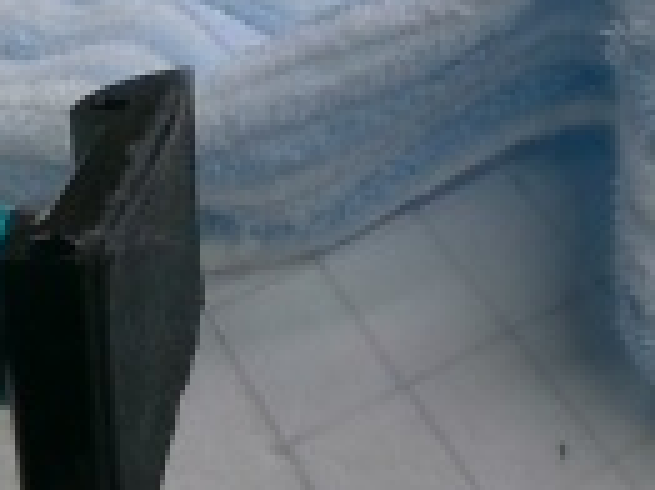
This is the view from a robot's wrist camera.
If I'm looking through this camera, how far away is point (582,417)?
Approximately 0.16 m.
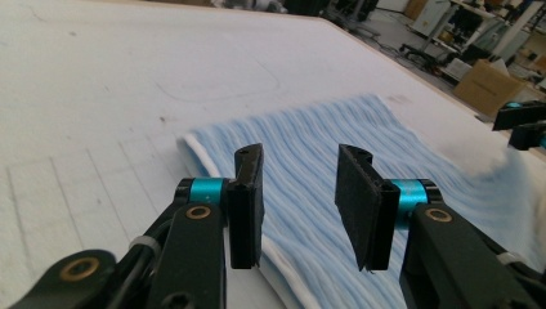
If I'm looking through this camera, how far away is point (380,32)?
Approximately 3.62 m.
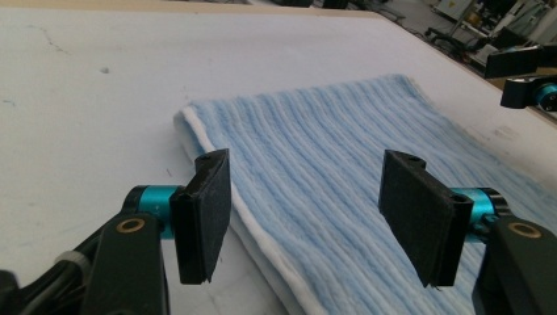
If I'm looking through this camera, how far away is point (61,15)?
Approximately 0.23 m.
